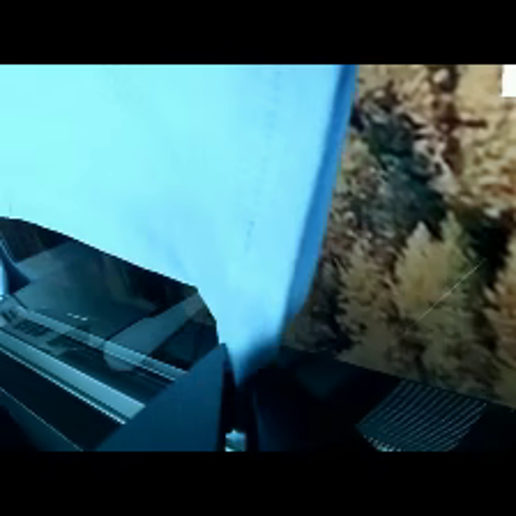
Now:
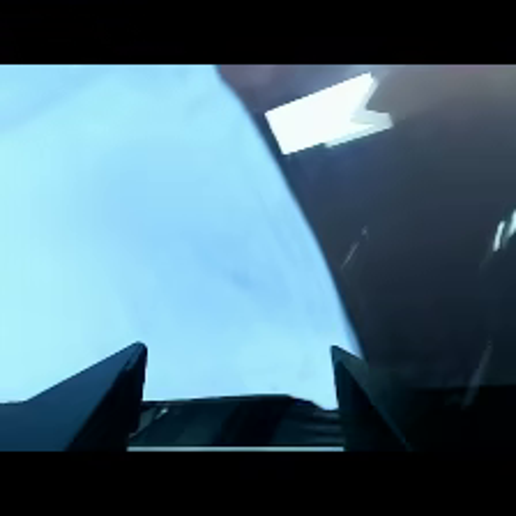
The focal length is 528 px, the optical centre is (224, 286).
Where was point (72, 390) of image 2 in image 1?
on the gripper
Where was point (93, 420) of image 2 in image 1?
on the gripper
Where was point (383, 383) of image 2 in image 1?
on the gripper
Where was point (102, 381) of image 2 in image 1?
on the gripper
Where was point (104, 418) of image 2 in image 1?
on the gripper
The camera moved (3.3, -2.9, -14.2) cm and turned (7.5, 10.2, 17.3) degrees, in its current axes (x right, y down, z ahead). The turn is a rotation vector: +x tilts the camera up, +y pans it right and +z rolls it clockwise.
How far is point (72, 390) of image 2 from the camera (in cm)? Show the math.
Match in image 1: it moves with the camera, so can't triangulate
Depth by eye ≈ 12.1 cm
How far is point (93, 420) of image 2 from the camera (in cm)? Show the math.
Match in image 1: it moves with the camera, so can't triangulate
Depth by eye ≈ 11.9 cm
